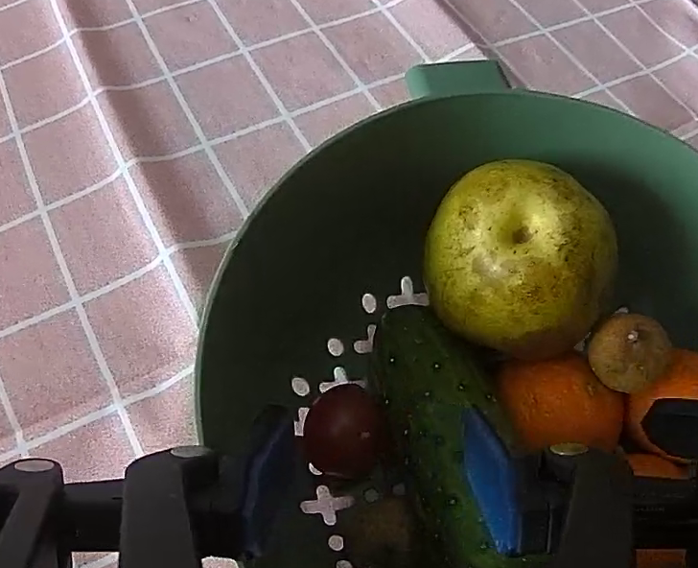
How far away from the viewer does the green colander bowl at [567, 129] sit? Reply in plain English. About 0.223 m.
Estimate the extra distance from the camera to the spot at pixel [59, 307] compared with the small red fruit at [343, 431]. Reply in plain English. My estimate is 0.034 m.
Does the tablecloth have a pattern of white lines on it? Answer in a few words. Yes, white grid lines.
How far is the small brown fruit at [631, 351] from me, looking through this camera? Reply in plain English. The camera is 0.207 m from the small brown fruit at [631, 351].
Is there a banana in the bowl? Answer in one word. No
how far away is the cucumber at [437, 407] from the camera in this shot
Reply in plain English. It's roughly 0.205 m from the lens.
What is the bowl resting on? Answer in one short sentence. The bowl is on a pink checked cloth.
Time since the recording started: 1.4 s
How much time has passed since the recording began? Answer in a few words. 1.4 seconds
